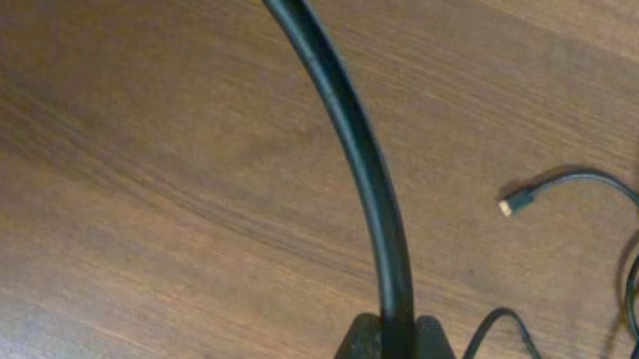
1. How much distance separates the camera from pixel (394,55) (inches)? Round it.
around 20 inches
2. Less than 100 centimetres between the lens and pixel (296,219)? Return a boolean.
true
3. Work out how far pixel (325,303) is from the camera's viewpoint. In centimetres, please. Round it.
around 48 centimetres
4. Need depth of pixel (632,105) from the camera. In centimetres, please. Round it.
around 48 centimetres
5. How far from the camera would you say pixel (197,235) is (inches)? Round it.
around 20 inches
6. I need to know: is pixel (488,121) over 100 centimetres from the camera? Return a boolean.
false
